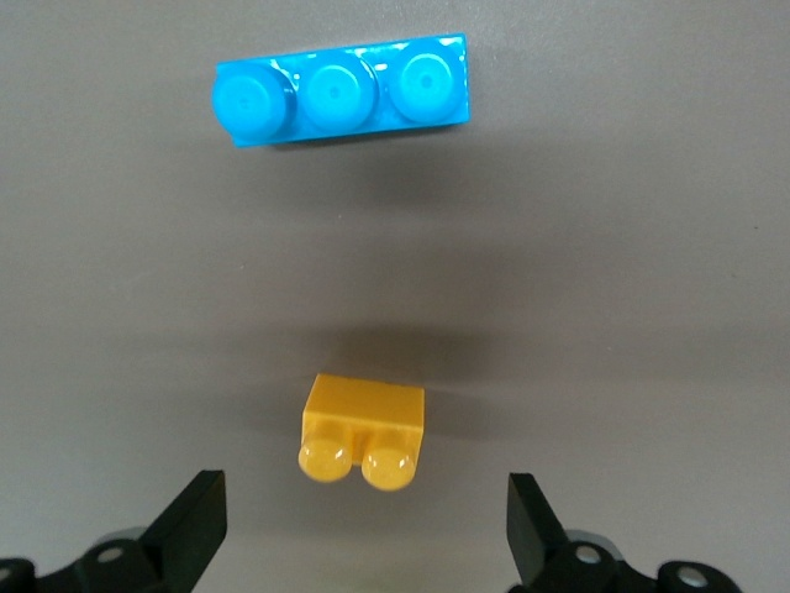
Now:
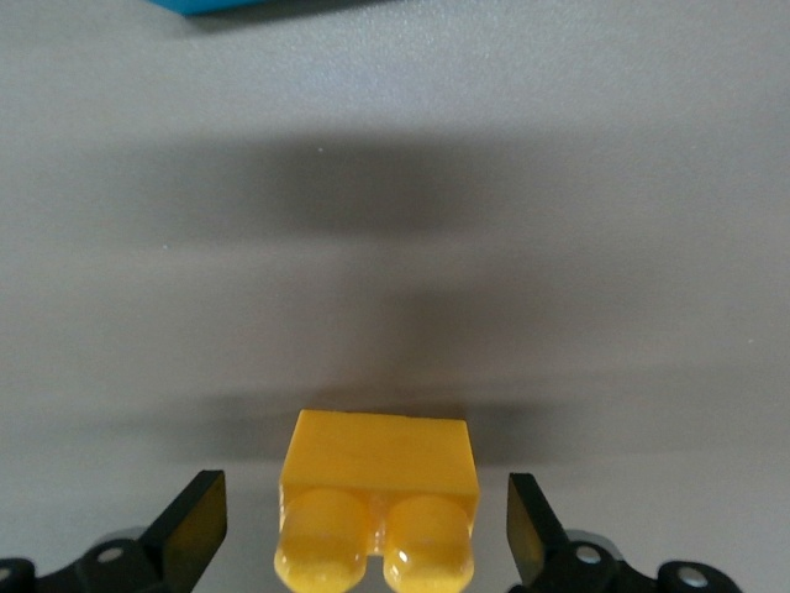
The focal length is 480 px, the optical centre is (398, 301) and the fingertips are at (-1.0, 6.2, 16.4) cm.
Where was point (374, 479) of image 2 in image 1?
[360, 417]
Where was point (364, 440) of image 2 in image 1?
[357, 395]
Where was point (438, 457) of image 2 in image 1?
[402, 409]
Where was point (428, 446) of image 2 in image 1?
[397, 402]
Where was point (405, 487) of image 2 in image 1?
[379, 424]
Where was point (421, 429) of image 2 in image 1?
[394, 392]
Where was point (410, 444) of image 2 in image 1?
[385, 400]
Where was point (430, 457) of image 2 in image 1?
[397, 409]
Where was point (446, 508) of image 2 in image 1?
[402, 438]
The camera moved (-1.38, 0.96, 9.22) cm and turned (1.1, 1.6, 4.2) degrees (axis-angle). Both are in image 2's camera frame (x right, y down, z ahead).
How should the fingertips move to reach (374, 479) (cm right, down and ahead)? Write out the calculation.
In image 1: (360, 417)
Lens distortion: small
Corrected for the turn = (360, 417) rotated by (-1.1, -1.6, -4.2) degrees = (355, 430)
Disparity in y = 430 − 479 = -49 px
Pixels from centre = 430 − 301 = 129 px
Depth = (focal length × move down − pixels from centre × move ahead) ÷ disparity = (480 × 0.96 − 129 × 9.22) ÷ (-49) = (460.8 − 1189.38) ÷ (-49) = -728.58 ÷ (-49) = 14.9 cm
Right of the camera = (x − centre x) × depth ÷ focal length = (374 − 398) × 14.9 ÷ 480 = -0.7 cm
Down from the camera = (y − centre y) × depth ÷ focal length = (479 − 301) × 14.9 ÷ 480 = 5.5 cm
Offset = (right, down, depth) − fingertips = (-0.7, 5.5, 14.9) − (-1.0, 6.2, 16.4) = (0.3, -0.7, -1.5) cm
Between the fingers? yes
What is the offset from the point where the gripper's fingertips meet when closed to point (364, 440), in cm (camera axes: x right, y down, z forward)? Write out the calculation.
In image 1: (357, 395)
Lens distortion: small
Corrected for the turn = (357, 395) rotated by (-1.1, -1.6, -4.2) degrees = (351, 408)
Disparity in y = 408 − 440 = -32 px
Pixels from centre = 408 − 301 = 107 px
Depth = (focal length × move down − pixels from centre × move ahead) ÷ disparity = (480 × 0.96 − 107 × 9.22) ÷ (-32) = (460.8 − 986.54) ÷ (-32) = -525.74 ÷ (-32) = 16.4 cm
Right of the camera = (x − centre x) × depth ÷ focal length = (364 − 398) × 16.4 ÷ 480 = -1.2 cm
Down from the camera = (y − centre y) × depth ÷ focal length = (440 − 301) × 16.4 ÷ 480 = 4.7 cm
Offset = (right, down, depth) − fingertips = (-1.2, 4.7, 16.4) − (-1.0, 6.2, 16.4) = (-0.2, -1.5, 0.0) cm
Between the fingers? maybe
